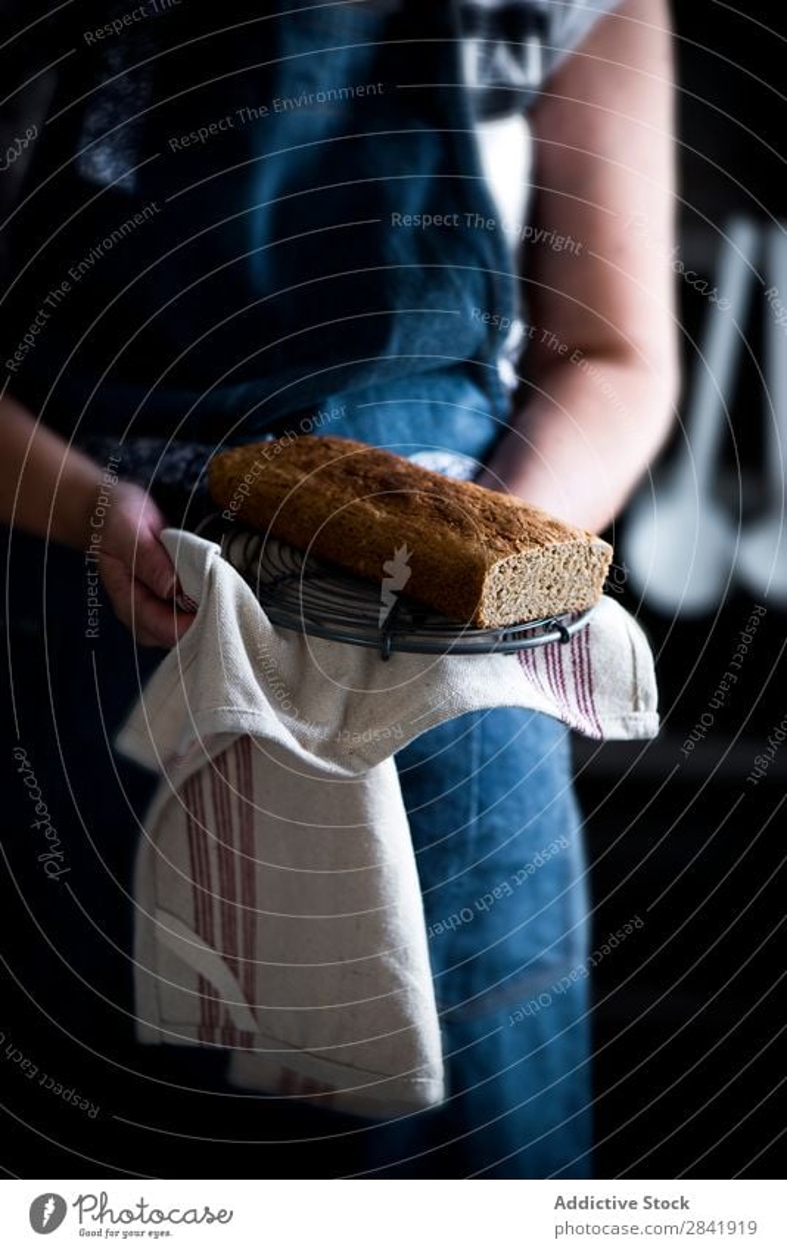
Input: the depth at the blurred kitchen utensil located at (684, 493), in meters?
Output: I'd say 1.41 m.
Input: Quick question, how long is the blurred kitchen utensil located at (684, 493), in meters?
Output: Approximately 0.31 m.
